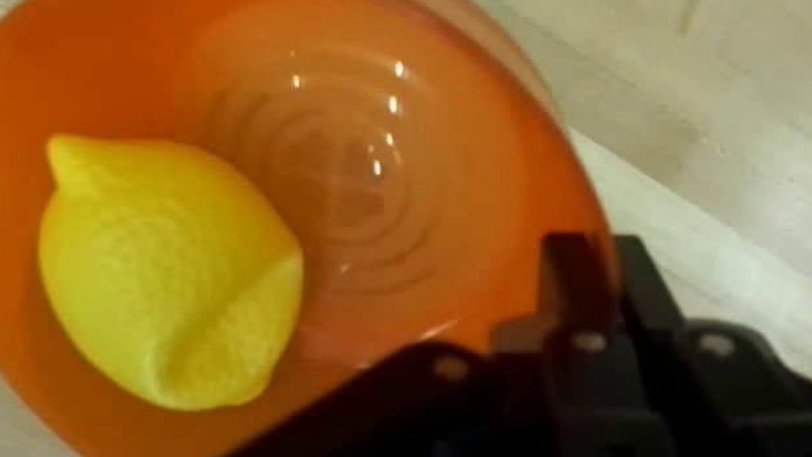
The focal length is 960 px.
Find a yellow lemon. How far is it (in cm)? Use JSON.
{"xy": [171, 276], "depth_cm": 17.5}
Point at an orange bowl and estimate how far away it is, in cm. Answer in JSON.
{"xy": [360, 209], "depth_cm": 20.1}
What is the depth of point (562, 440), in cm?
9.8
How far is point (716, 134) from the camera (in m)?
0.373
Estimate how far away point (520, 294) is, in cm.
19.6
